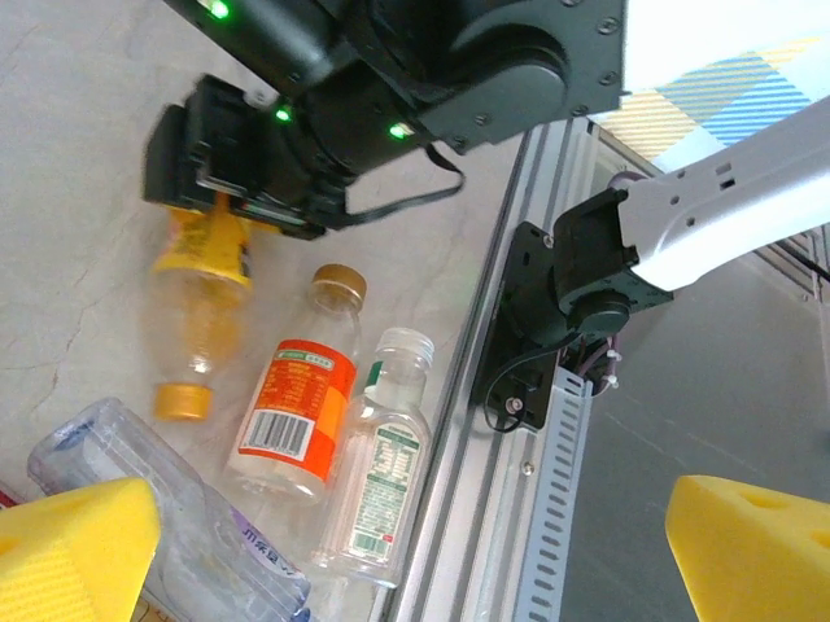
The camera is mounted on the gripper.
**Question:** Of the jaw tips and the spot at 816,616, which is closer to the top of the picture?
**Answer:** The jaw tips

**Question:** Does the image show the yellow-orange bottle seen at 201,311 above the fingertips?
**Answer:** Yes

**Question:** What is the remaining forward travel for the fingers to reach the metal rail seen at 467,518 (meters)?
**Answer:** Approximately 0.205 m

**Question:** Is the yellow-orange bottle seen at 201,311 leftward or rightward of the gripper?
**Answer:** Left

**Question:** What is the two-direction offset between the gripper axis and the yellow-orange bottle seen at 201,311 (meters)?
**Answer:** 0.124 m left; 0.061 m down

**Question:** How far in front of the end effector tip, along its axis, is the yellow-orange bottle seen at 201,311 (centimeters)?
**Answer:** Approximately 20.8 cm

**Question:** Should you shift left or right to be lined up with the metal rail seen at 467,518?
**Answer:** Right

